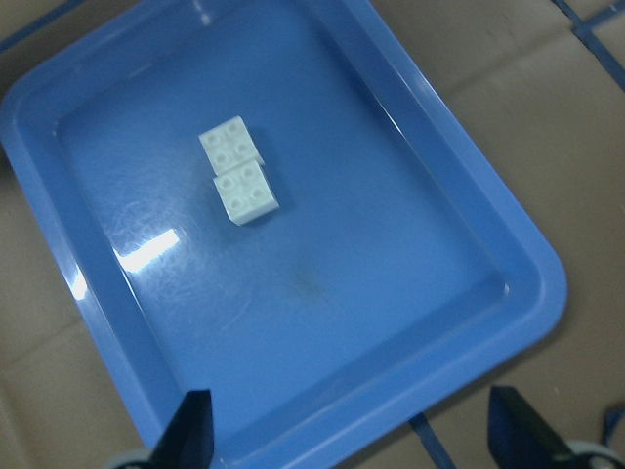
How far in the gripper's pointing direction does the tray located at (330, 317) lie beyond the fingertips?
Around 5.4 in forward.
